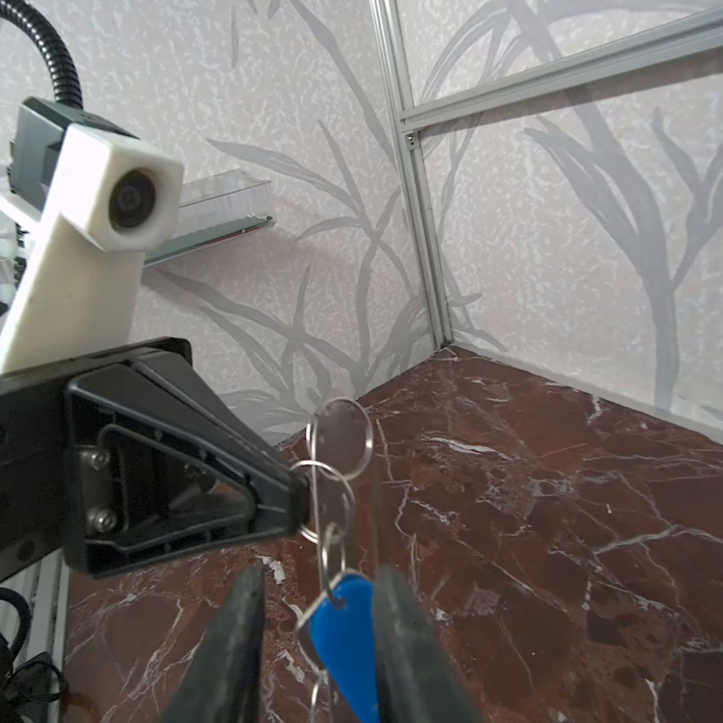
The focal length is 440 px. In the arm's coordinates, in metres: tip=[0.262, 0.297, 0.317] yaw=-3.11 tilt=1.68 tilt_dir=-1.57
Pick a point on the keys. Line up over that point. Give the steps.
Keys: pixel (348, 631)
Going straight down, the gripper lands at: (336, 671)
Offset right in the picture ≈ 0.004 m
Offset up in the picture ≈ 0.007 m
Picture right, in the arm's axes = (cos(yaw), sin(yaw)) = (cos(-3.11), sin(-3.11)) = (-1.000, -0.032)
Picture up, in the arm's axes = (-sin(yaw), cos(yaw)) = (0.032, -1.000)
Move = offset right × picture right + offset up × picture up = 0.004 × (-1.000, -0.032) + 0.007 × (0.032, -1.000) = (-0.004, -0.007) m
New position = tip + move = (0.262, 0.297) + (-0.004, -0.007) = (0.258, 0.290) m
Length of the move = √((-0.004)² + (-0.007)²) = 0.008 m
Lined up before moving (within 0.02 m)? 0.008 < 0.02, so yes
